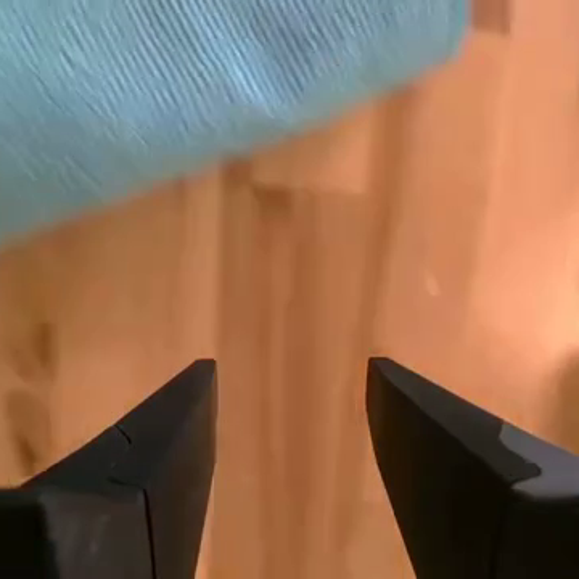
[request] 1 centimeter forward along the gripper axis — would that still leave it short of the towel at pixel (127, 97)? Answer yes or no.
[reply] Yes.
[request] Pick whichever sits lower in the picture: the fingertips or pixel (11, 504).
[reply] Pixel (11, 504).
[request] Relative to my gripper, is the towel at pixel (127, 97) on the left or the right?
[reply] Left.
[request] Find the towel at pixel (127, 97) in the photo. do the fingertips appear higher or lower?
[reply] Lower.
